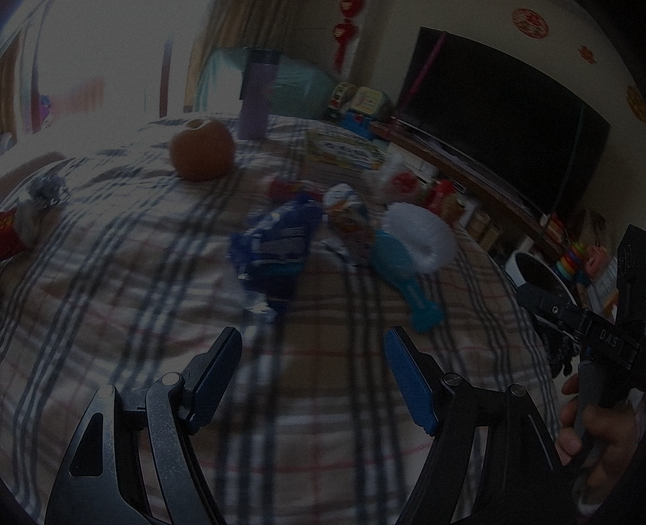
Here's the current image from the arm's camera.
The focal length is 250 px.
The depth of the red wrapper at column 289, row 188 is 271 mm.
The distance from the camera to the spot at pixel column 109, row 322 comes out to 133 mm.
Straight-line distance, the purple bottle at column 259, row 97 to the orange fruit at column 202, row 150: 207 mm.
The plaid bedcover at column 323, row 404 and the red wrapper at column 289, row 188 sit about 221 mm from each other.
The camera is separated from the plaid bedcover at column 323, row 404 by 137 mm.
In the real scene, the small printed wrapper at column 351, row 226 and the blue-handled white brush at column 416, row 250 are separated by 67 mm, point to point.
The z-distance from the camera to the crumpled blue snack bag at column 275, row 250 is 156 mm.
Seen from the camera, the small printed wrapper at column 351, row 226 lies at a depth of 203 mm.
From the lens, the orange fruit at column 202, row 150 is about 265 mm away.
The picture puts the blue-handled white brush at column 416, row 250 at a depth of 215 mm.
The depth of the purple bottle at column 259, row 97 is 379 mm.
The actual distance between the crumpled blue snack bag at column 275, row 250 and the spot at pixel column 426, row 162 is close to 1302 mm.
